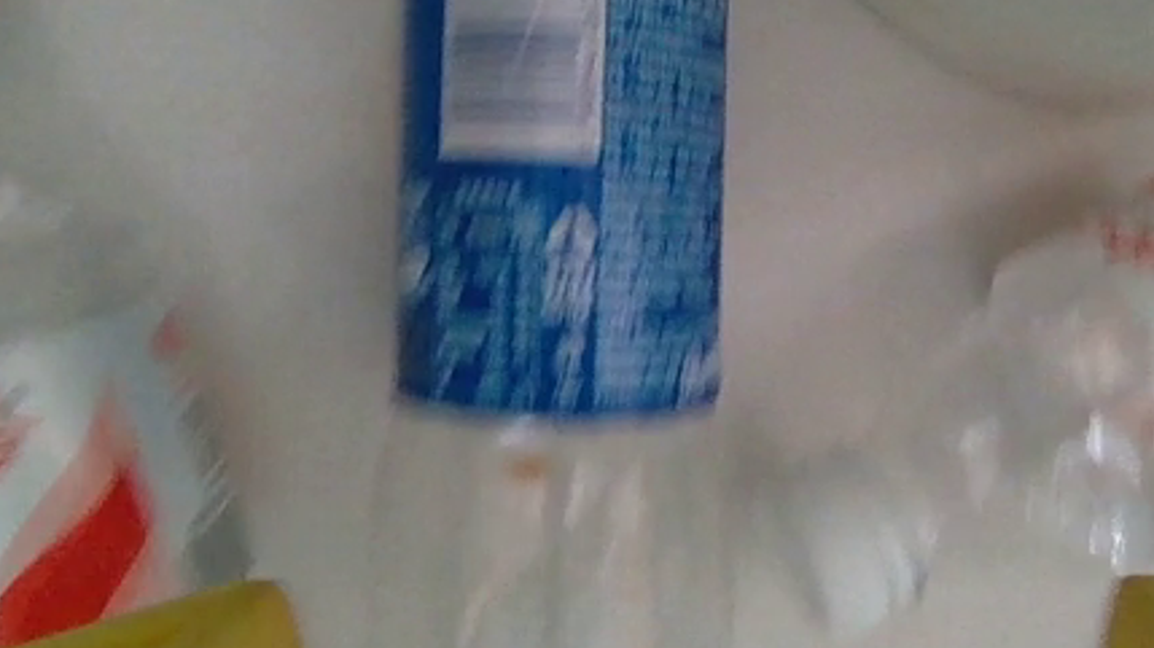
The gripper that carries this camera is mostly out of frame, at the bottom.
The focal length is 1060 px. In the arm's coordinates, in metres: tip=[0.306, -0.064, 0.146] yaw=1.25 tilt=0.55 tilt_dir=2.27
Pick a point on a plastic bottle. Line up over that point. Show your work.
Plastic bottle: at (552, 549)
Going straight down, the gripper lands at: (553, 470)
Gap right in the picture: about 0.001 m
Gap up in the picture: about -0.015 m
Picture right, in the arm's axes = (cos(yaw), sin(yaw)) = (cos(1.25), sin(1.25)) = (0.315, 0.949)
Picture up, in the arm's axes = (-sin(yaw), cos(yaw)) = (-0.949, 0.315)
Move = gap right * picture right + gap up * picture up = 0.001 * (0.315, 0.949) + (-0.015) * (-0.949, 0.315) = (0.015, -0.004) m
Target = tip + move = (0.306, -0.064) + (0.015, -0.004) = (0.321, -0.068) m
Distance to move = sqrt(0.015^2 + (-0.004)^2) = 0.016 m
Lined up already (within 0.02 m)? 0.016 < 0.02, so yes
